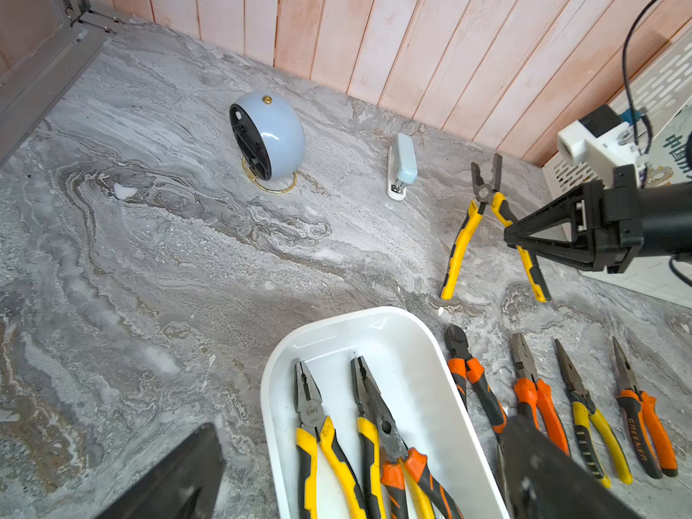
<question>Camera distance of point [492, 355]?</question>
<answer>35cm</answer>
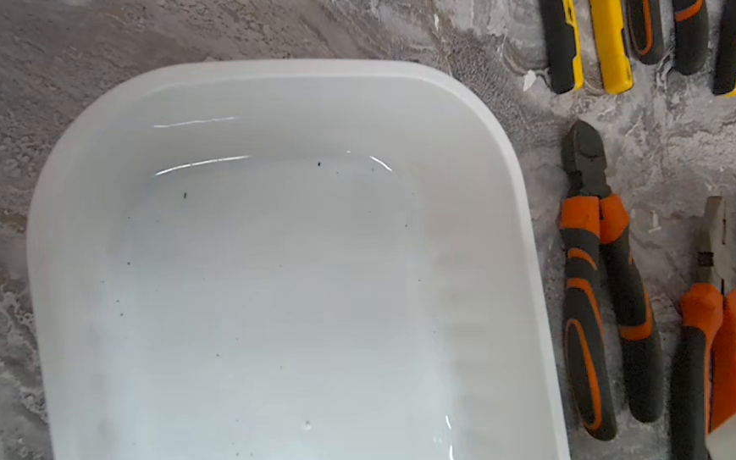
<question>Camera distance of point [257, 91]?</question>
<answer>19cm</answer>
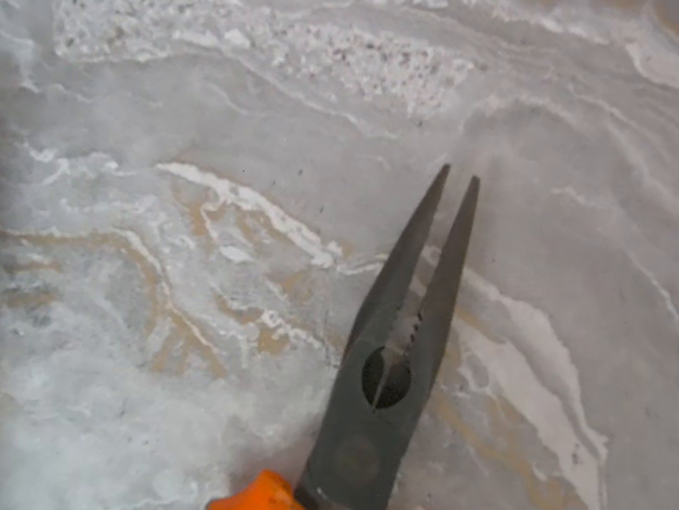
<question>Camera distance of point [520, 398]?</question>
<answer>13cm</answer>
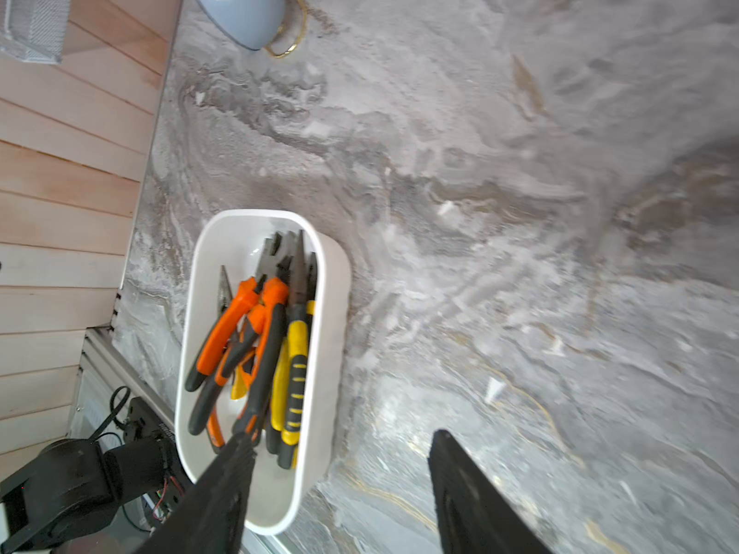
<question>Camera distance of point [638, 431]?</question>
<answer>20cm</answer>
